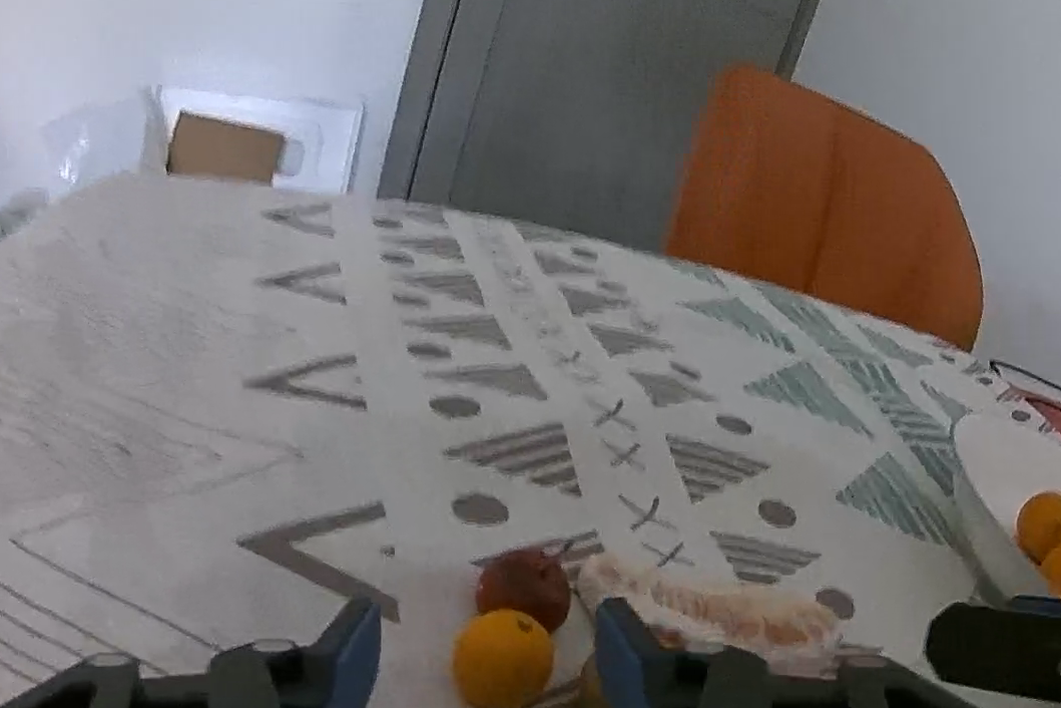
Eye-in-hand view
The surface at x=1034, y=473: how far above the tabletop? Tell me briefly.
Its height is 2.1 cm.
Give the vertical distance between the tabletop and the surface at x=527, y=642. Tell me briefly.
It's 1.6 cm up.
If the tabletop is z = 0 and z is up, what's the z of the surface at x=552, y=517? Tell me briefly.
It's 0.0 cm up.
